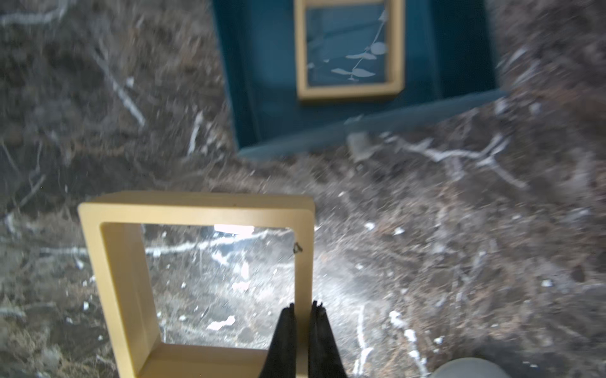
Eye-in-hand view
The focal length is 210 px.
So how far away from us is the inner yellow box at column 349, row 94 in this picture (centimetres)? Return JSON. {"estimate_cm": 18.5}
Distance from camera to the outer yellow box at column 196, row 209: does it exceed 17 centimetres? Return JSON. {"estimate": false}
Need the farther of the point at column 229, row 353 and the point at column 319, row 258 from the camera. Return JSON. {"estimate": "point at column 319, row 258"}
